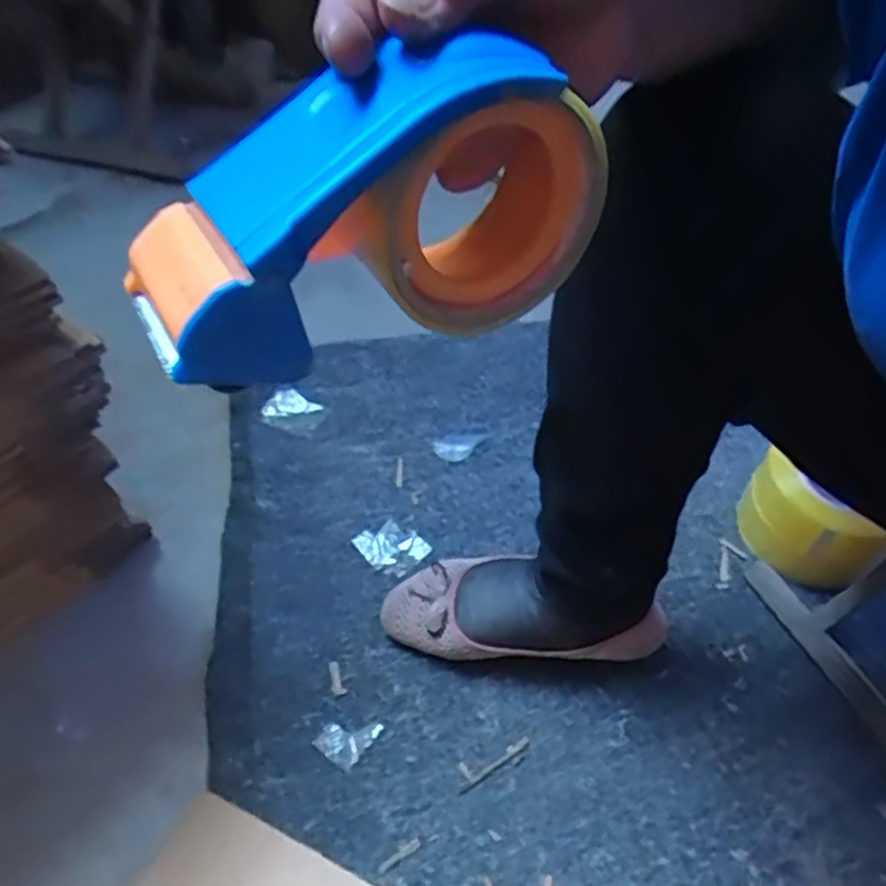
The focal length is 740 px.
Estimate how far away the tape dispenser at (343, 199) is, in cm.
25.2
